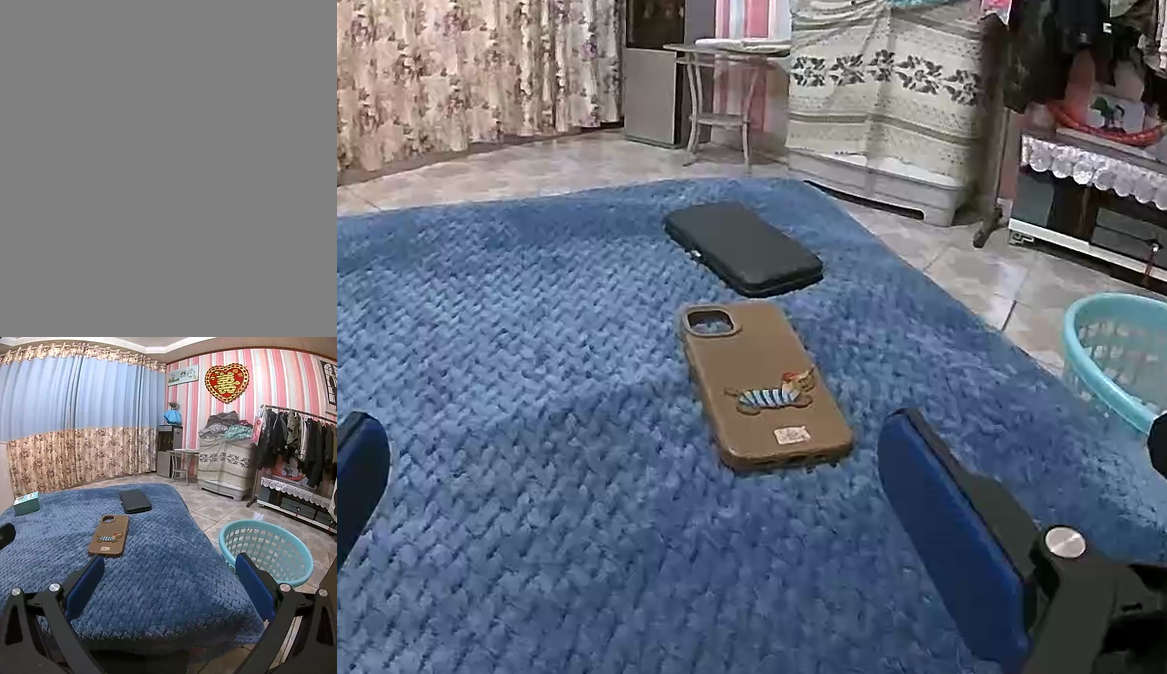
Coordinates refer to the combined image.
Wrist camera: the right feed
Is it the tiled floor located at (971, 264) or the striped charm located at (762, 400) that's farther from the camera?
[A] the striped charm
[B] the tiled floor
[B] the tiled floor
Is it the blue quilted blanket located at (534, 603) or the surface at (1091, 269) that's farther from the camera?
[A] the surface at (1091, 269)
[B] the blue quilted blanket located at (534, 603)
[A] the surface at (1091, 269)
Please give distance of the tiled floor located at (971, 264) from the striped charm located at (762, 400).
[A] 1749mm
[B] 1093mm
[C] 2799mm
[A] 1749mm
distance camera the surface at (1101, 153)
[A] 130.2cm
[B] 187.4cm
[B] 187.4cm
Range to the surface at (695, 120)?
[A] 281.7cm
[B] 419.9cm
[A] 281.7cm
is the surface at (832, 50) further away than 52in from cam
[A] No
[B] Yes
[B] Yes
